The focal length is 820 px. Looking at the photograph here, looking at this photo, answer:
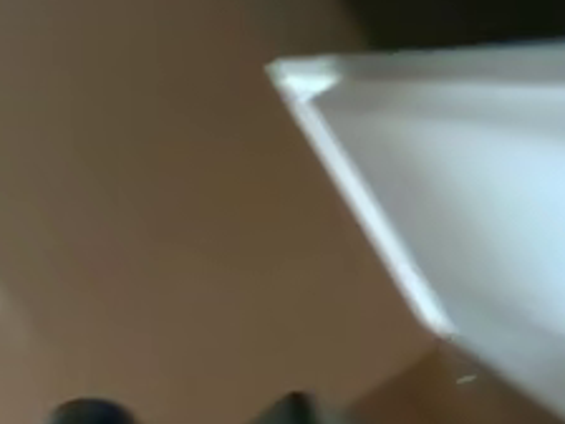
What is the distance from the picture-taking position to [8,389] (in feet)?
3.064

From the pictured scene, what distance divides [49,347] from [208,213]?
9.74 inches

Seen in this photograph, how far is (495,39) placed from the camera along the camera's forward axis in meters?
0.639

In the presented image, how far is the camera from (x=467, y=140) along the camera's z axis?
0.619 meters

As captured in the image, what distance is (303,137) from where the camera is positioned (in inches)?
39.10

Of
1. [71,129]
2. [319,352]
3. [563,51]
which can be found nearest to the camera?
[563,51]

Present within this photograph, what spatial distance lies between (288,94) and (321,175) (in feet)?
0.349

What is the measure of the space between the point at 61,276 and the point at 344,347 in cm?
37.2

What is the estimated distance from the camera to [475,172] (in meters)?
0.649

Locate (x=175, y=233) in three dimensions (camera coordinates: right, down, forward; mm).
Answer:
(-129, 26, 965)

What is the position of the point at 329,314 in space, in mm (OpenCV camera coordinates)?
(55, 130, 1049)

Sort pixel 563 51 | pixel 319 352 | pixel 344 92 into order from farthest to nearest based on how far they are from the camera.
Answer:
pixel 319 352
pixel 344 92
pixel 563 51

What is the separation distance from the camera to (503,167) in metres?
0.596

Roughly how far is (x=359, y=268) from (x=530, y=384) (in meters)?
0.256

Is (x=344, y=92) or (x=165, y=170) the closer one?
(x=344, y=92)

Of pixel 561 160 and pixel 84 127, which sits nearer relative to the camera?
pixel 561 160

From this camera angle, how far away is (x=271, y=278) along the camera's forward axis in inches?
39.96

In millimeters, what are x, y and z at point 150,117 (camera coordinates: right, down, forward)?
(-153, -108, 933)

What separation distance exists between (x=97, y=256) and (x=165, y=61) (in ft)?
0.776

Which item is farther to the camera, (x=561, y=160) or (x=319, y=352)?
(x=319, y=352)

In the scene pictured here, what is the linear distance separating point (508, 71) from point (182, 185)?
499 mm

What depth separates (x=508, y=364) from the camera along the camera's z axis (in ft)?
2.996

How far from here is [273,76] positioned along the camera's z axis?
96.8 centimetres
